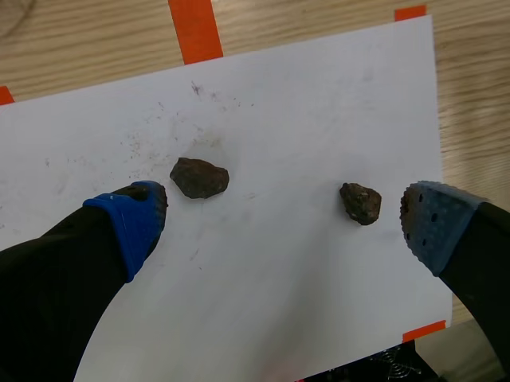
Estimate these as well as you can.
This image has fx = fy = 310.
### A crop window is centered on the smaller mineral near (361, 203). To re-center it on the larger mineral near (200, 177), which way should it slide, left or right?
left

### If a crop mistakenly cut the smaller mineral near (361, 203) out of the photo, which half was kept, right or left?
left

